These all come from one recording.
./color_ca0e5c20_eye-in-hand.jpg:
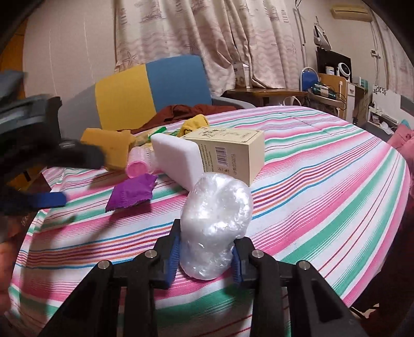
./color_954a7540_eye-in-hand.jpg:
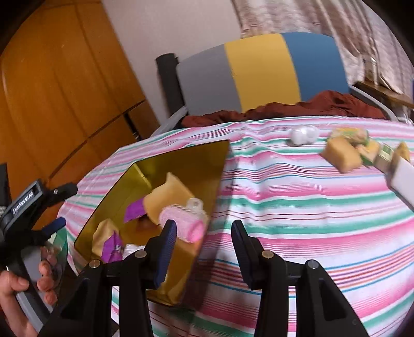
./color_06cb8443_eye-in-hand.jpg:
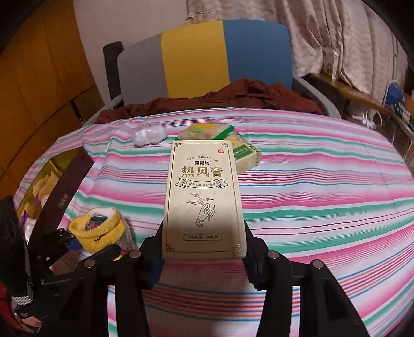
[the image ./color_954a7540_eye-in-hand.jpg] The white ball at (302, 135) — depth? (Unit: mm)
267
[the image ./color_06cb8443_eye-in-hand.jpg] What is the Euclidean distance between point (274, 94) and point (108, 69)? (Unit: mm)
1220
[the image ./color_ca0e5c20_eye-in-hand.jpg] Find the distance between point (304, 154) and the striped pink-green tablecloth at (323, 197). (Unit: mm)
102
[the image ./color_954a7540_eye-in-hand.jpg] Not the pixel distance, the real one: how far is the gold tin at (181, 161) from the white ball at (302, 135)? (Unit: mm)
273
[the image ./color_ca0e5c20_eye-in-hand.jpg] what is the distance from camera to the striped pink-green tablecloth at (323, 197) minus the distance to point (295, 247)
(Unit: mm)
33
